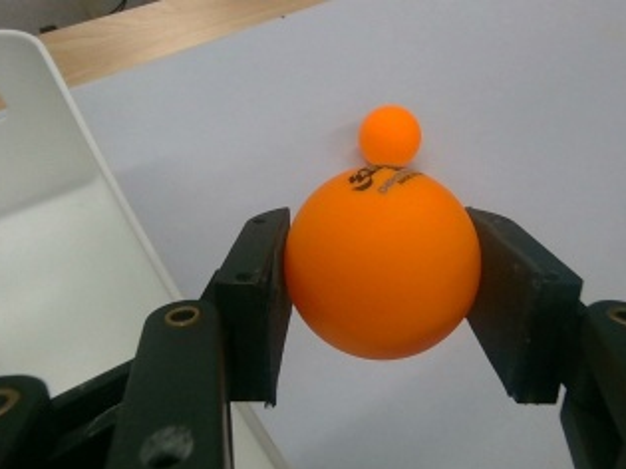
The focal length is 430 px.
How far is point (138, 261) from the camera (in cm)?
24.3
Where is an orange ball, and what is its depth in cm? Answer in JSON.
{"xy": [388, 134], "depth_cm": 26.6}
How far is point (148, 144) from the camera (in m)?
0.290
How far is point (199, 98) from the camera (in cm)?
31.4
